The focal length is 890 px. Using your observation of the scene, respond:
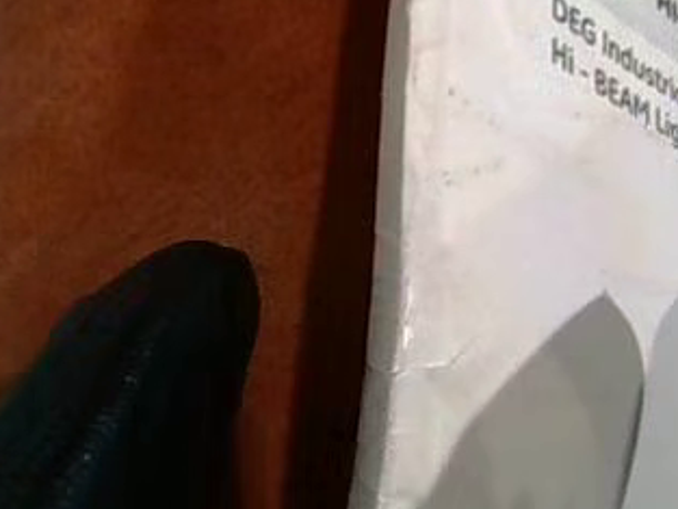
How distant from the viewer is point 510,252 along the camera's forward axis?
10.9cm

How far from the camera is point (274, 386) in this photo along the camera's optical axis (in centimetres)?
10.1

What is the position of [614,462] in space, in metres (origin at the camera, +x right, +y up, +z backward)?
(0.037, -0.028, -0.117)

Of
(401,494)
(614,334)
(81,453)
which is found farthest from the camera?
(614,334)

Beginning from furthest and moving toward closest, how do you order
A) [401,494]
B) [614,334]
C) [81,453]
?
1. [614,334]
2. [401,494]
3. [81,453]

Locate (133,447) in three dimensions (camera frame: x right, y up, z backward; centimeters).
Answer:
(-1.6, -1.5, -7.3)

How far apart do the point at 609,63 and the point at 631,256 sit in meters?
0.03

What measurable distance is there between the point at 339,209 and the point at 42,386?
0.149 feet

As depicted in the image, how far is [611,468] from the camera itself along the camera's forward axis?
11.6cm

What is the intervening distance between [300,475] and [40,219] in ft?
0.16

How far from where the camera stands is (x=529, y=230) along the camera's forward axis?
0.11 m

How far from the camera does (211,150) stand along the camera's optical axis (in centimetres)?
11.6

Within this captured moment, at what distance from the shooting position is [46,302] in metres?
0.12

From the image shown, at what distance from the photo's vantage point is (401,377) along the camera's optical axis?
9.5cm

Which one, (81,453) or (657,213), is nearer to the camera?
(81,453)

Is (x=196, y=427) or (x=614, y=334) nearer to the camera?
(x=196, y=427)

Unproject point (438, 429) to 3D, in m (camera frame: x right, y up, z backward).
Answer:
(0.011, -0.019, -0.097)

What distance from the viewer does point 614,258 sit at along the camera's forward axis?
0.12 metres

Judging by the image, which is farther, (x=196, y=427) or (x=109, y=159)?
(x=109, y=159)

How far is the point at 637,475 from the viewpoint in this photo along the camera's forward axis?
4.71 inches
